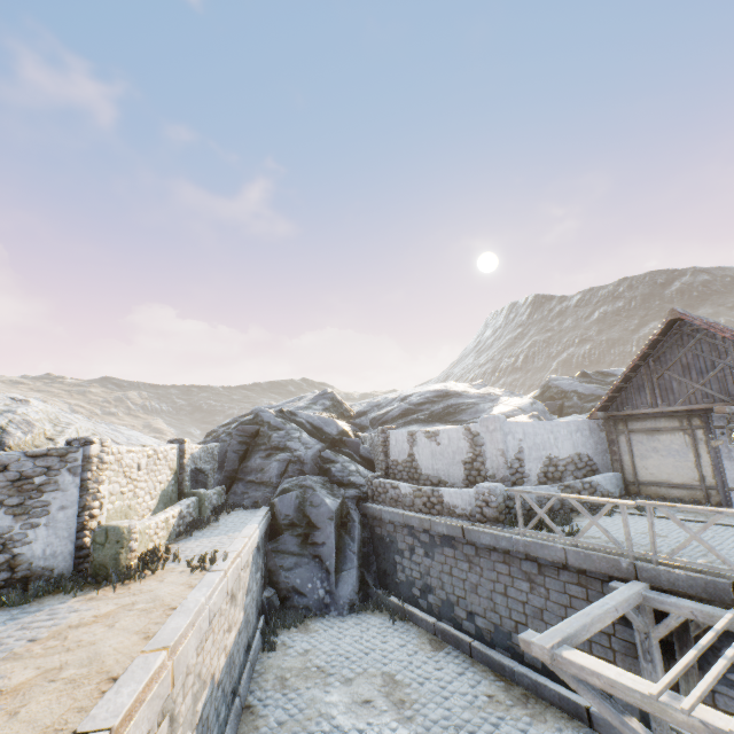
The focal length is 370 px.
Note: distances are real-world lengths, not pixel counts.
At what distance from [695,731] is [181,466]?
15112 mm

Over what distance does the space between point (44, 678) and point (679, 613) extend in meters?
9.47

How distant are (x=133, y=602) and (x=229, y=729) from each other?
356cm

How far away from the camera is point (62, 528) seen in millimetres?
8234

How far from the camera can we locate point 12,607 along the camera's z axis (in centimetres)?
707

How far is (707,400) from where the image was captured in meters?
10.9

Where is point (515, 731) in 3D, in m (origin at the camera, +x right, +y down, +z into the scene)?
(3.04, 7.45, 7.50)

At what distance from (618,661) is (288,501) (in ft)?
37.0

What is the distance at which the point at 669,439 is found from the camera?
11.9 meters

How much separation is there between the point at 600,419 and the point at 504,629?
832cm

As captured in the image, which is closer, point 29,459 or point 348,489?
point 29,459

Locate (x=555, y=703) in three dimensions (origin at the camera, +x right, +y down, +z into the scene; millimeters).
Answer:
(4129, 7366, 8031)

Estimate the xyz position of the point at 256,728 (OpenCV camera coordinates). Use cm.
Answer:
(-241, 790, 801)

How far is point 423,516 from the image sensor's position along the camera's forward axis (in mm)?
12609

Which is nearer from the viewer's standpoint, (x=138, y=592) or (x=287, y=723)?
(x=138, y=592)

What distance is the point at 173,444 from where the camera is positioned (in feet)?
46.4

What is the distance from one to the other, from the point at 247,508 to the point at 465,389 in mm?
20355

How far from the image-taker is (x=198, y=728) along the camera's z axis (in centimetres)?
605

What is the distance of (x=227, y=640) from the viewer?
317 inches

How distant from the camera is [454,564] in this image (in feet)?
37.1

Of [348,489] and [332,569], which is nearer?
[332,569]

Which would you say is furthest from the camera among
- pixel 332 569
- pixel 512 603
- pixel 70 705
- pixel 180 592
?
pixel 332 569

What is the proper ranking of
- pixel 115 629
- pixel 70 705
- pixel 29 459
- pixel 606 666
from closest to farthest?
pixel 70 705 → pixel 606 666 → pixel 115 629 → pixel 29 459
